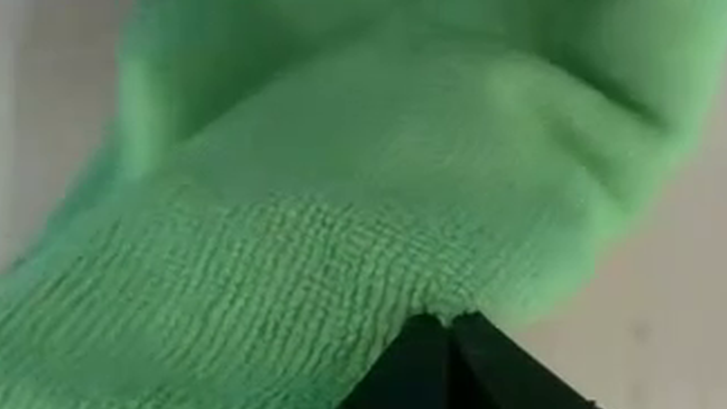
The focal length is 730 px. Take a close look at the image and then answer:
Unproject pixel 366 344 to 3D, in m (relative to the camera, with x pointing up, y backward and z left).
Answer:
(-0.021, -0.110, -0.001)

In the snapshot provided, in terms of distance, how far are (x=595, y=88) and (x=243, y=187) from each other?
73 millimetres

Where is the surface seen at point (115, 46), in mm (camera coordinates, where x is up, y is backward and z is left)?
(38, -175, 59)

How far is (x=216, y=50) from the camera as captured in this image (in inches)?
5.93

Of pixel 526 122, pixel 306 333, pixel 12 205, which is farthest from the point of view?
pixel 12 205

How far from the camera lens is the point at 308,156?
0.124 meters

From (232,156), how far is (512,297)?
0.053 meters

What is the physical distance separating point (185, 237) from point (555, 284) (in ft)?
0.201

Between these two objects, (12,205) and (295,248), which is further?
(12,205)

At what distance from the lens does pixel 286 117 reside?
0.430ft

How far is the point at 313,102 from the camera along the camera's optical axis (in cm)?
13.3

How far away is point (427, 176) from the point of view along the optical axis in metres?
0.123

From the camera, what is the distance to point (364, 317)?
0.111 metres

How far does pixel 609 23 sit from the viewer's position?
0.475ft

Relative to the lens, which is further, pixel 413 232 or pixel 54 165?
pixel 54 165

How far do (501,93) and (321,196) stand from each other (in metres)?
0.041

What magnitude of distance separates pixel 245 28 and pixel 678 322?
12.9 cm

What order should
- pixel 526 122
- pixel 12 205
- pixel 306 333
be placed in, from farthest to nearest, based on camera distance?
pixel 12 205, pixel 526 122, pixel 306 333

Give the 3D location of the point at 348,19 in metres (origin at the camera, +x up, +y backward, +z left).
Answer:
(0.039, -0.154, 0.003)

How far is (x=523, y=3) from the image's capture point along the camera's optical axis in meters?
0.150

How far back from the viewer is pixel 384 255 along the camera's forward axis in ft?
0.373

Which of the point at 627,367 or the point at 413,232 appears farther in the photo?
the point at 627,367
